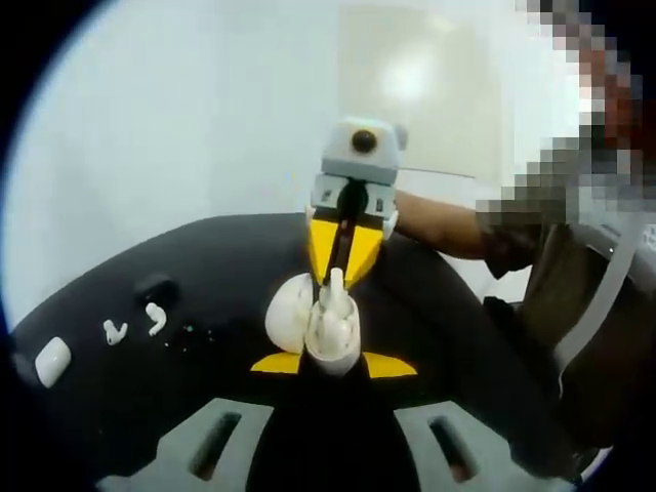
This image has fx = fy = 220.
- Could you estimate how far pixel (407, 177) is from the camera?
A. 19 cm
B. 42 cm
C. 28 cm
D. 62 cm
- D
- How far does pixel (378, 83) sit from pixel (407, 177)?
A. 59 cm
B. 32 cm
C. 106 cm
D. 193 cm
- B
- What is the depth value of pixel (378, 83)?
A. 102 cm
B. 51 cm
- B
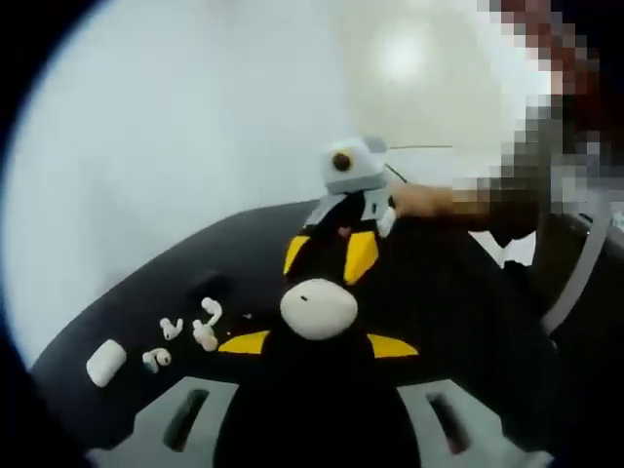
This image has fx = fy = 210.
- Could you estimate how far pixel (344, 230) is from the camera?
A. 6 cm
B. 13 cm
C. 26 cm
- C
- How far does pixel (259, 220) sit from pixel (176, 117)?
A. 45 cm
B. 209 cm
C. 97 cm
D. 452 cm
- A
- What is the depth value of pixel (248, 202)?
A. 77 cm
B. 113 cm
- A
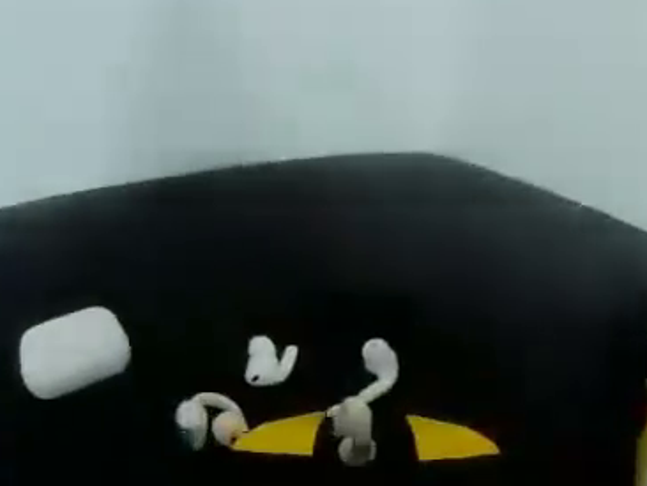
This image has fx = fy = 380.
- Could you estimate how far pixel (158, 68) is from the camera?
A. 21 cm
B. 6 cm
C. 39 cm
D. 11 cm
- C
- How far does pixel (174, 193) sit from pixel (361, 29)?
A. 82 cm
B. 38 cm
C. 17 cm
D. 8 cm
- B
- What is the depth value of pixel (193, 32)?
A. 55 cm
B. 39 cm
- B
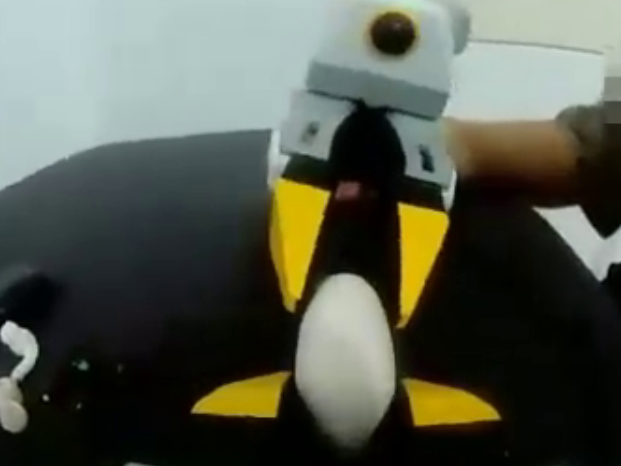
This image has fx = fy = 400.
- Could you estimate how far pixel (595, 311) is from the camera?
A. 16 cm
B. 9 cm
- A
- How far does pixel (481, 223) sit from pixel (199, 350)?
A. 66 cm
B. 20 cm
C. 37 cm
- B
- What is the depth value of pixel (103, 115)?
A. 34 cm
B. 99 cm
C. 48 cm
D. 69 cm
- D
